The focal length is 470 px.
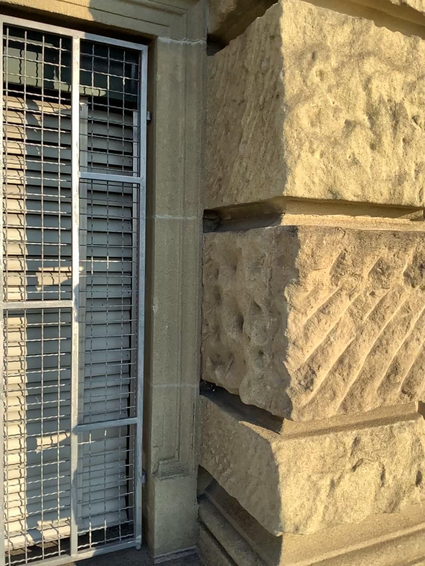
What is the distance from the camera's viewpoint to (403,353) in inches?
46.3

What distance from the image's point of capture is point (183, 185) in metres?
1.40

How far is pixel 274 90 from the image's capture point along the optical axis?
1061 millimetres

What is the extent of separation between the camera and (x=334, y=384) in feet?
3.57

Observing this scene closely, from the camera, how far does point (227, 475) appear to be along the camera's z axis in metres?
1.31

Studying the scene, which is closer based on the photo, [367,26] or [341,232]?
[341,232]

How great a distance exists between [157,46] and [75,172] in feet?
1.44

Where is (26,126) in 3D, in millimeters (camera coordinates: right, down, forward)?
(-522, -426, 1324)

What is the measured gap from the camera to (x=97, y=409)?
149 cm

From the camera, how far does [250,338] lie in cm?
117

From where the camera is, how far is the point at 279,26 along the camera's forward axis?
3.44ft

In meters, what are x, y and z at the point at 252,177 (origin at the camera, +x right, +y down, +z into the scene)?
(0.10, -0.25, 1.15)

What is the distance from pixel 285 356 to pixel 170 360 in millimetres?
476

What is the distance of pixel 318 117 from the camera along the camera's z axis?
106 cm

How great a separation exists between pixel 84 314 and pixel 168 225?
36cm

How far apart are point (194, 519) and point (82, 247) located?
890 mm

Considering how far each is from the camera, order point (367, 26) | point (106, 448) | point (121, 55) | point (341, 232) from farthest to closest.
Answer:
point (106, 448) > point (121, 55) > point (367, 26) > point (341, 232)

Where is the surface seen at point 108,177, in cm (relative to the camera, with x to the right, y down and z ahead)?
(-32, -31, 144)

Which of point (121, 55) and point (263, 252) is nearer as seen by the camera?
point (263, 252)

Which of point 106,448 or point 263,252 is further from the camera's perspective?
point 106,448

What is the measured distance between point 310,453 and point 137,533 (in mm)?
695

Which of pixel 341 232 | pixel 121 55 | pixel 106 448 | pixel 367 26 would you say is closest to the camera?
pixel 341 232

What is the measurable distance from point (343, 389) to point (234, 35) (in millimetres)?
983
